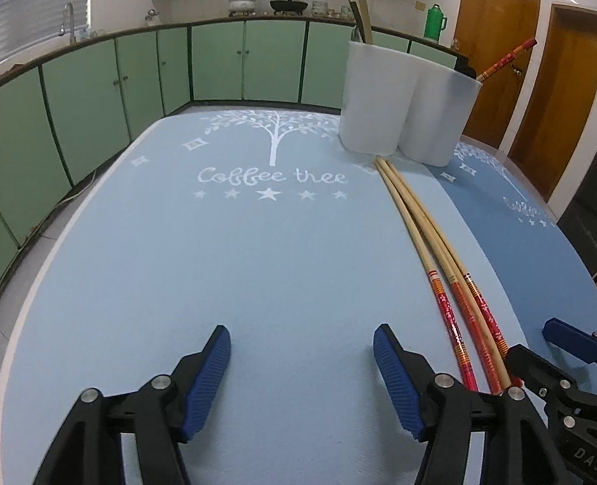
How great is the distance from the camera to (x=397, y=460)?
85 mm

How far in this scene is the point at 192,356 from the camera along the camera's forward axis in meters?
0.089

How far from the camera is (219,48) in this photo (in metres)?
1.634

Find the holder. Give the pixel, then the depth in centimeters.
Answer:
[406, 107], 24.3 centimeters

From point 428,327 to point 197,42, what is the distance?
239.6 cm

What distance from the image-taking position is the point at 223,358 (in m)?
0.108

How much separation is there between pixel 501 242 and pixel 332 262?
17.7 cm

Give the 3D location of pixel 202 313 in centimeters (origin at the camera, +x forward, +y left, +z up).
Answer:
(13.3, 5.2, -3.8)

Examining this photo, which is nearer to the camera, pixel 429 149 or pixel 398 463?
pixel 398 463

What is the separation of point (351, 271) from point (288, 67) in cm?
206.5

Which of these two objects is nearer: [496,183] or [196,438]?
[196,438]

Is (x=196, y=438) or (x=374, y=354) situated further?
(x=374, y=354)

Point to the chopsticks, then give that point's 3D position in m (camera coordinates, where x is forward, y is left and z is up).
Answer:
(437, 246), at (0.178, -0.102, -0.002)

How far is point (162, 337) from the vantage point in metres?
0.120

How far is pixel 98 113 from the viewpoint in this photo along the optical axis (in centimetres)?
99.9

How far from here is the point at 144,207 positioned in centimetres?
19.1

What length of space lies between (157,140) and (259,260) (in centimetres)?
24.0

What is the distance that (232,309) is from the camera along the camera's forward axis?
13.7 cm

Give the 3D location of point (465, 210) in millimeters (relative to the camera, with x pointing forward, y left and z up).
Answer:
(228, -166, 34)
